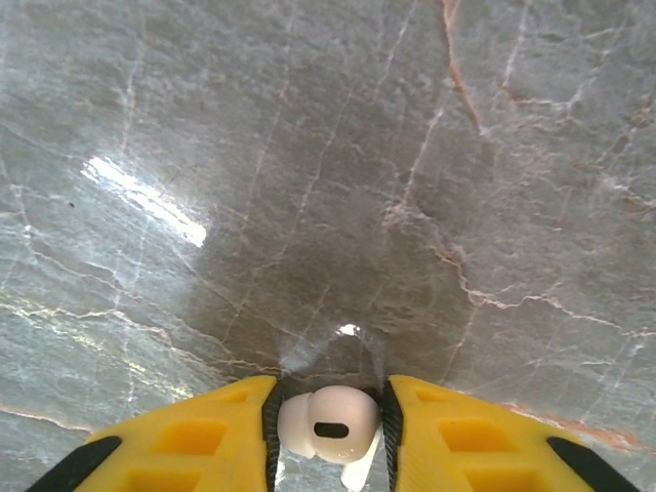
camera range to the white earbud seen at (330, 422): 0.086 m
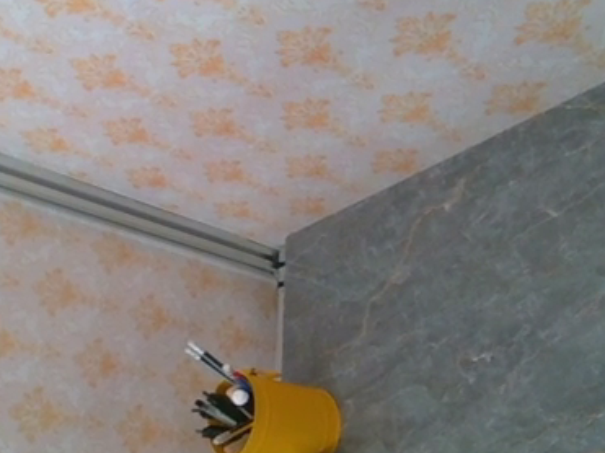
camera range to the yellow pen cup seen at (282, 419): 0.646 m
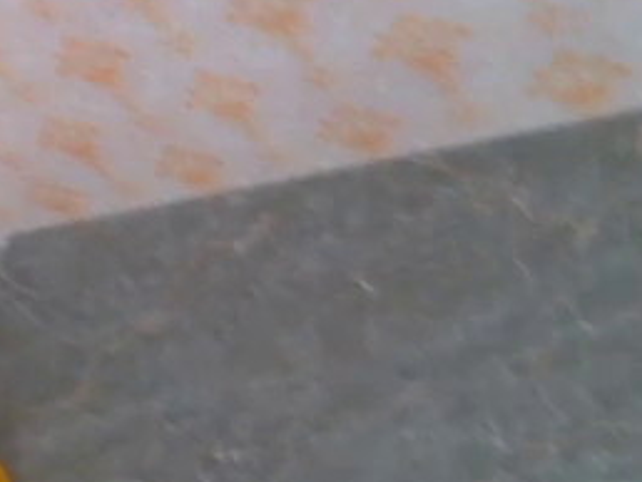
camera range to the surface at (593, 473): 0.520 m
